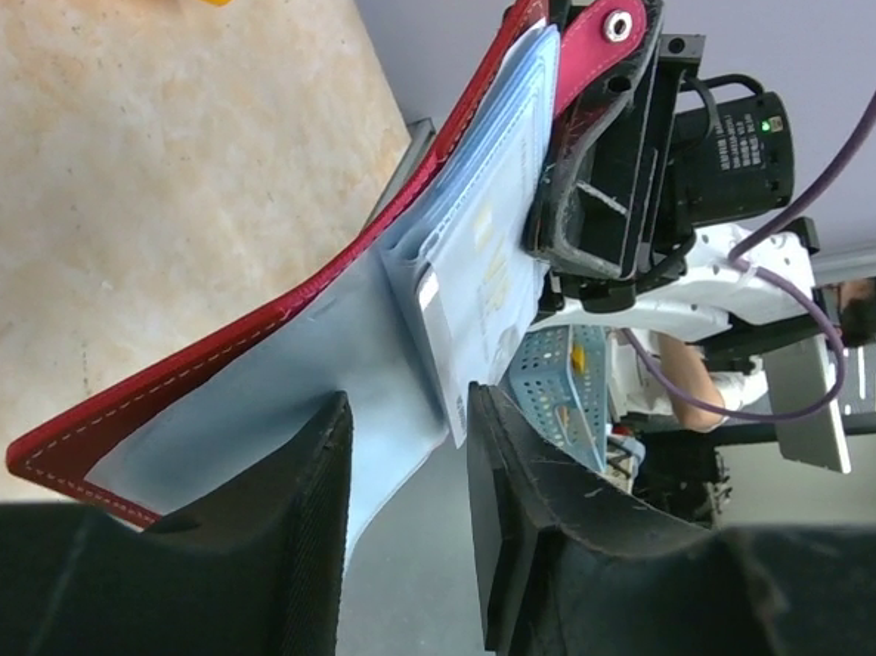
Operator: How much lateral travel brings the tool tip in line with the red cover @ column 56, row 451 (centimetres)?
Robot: Just about 6.8 cm to the left.
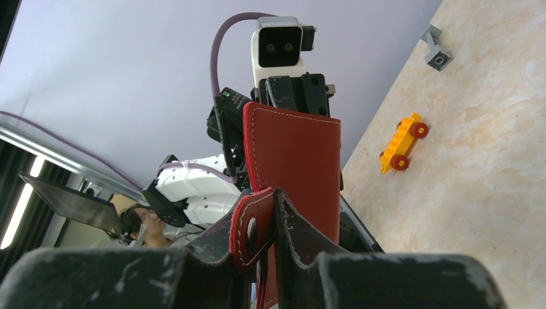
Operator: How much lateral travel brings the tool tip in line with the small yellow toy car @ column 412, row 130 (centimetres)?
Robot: Just about 24.5 cm to the right.
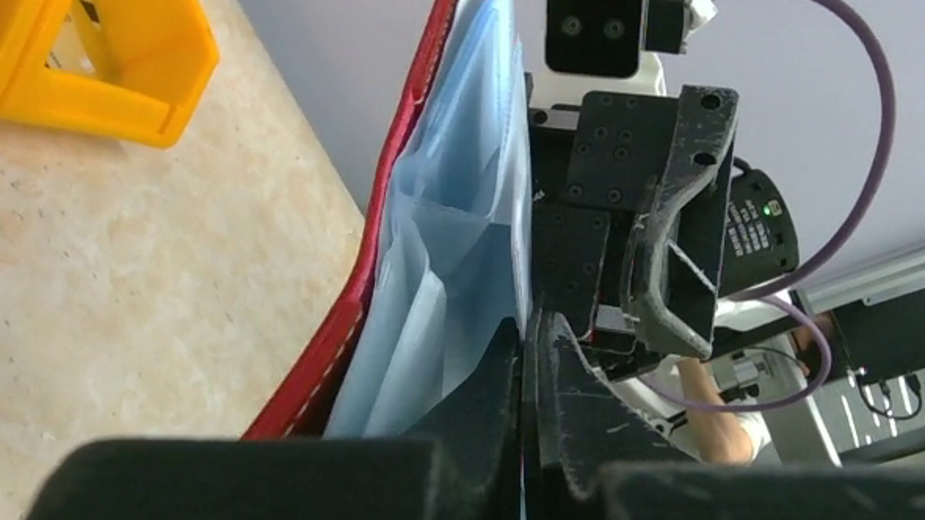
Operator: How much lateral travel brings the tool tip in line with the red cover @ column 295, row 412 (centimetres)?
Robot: Just about 3.5 cm to the left.
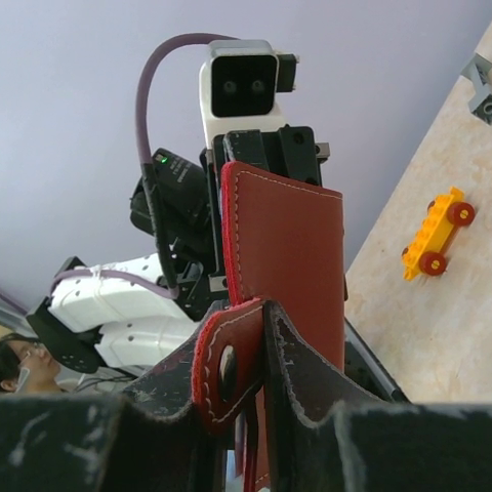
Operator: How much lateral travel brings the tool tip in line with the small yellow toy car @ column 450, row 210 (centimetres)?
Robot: Just about 21.8 cm to the right.
